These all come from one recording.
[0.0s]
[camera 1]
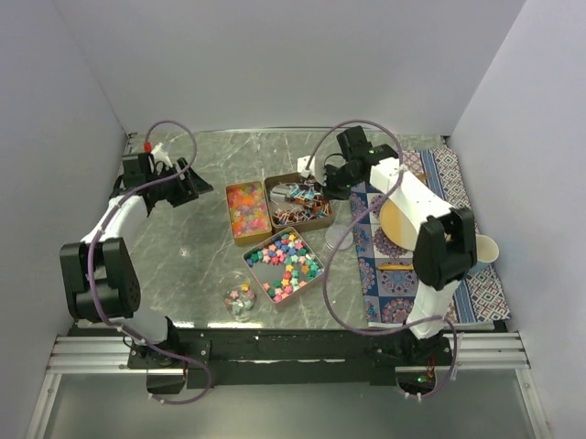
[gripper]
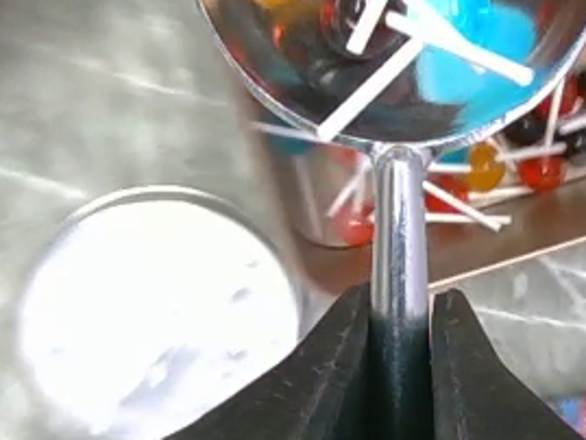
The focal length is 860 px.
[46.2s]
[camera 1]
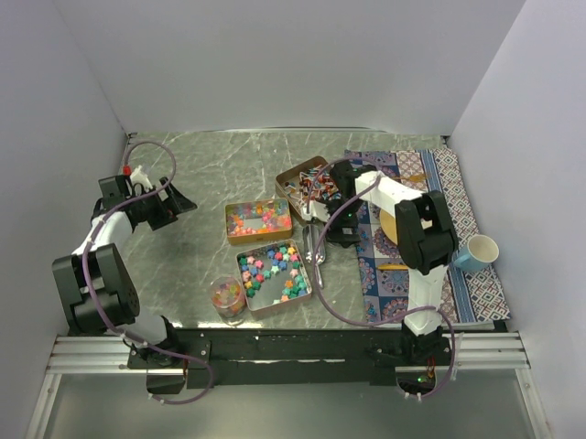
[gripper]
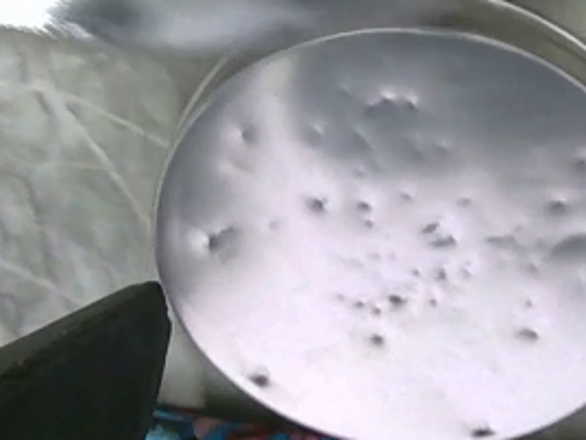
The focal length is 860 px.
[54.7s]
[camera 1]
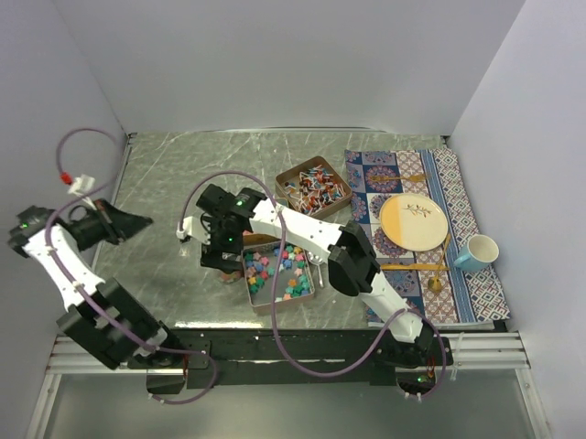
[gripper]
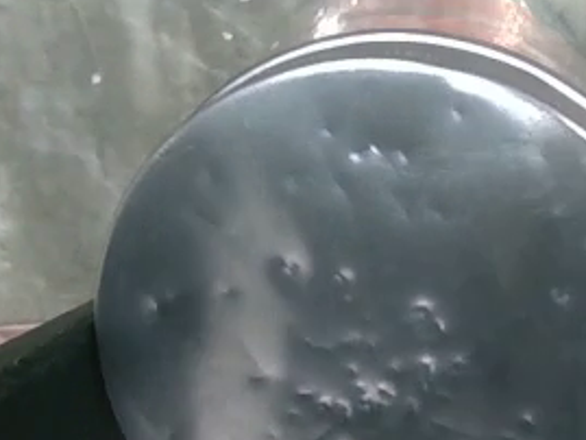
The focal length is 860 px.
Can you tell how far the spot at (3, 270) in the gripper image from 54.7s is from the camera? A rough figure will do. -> 252 millimeters
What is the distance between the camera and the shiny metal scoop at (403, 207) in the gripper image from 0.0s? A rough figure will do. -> 127 millimeters
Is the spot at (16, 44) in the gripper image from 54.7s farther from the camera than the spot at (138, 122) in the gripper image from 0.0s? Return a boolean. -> false
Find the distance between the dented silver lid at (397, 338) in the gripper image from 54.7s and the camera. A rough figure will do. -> 113 millimeters
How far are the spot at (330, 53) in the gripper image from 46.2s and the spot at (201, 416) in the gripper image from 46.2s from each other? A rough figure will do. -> 89 millimeters
